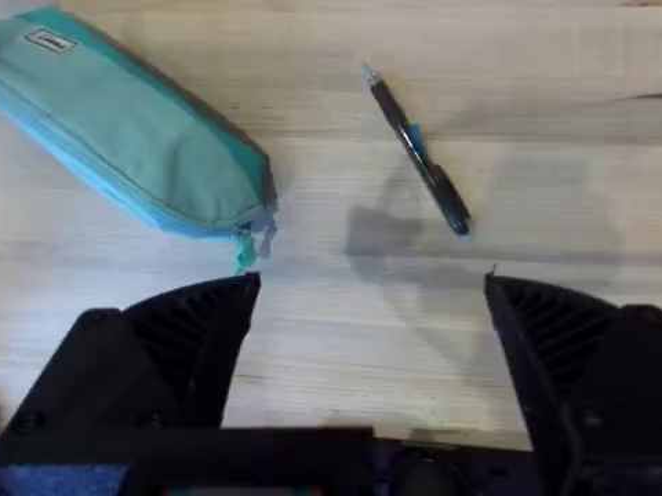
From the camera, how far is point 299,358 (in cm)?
42.3

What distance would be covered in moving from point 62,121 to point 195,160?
0.08 meters

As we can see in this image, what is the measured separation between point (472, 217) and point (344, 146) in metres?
0.11

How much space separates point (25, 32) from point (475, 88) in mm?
310

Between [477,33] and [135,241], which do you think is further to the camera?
[135,241]

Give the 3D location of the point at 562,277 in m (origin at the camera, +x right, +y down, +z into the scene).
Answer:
(0.174, 0.022, 0.369)

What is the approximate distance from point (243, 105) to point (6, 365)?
1.064 ft

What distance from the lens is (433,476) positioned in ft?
1.26

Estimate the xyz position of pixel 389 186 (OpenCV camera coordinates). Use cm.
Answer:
(4.5, -4.7, 38.2)

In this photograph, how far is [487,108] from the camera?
0.36 metres

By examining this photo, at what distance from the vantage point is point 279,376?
43.0 cm

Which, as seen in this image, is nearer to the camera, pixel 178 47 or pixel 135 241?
pixel 178 47

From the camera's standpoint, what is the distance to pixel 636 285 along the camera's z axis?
0.36 meters

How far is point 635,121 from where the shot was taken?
340 millimetres

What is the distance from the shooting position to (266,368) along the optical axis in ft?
1.41

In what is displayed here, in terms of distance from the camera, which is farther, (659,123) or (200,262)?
(200,262)

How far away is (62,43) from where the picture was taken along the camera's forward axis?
0.35m

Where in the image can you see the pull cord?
(248, 247)
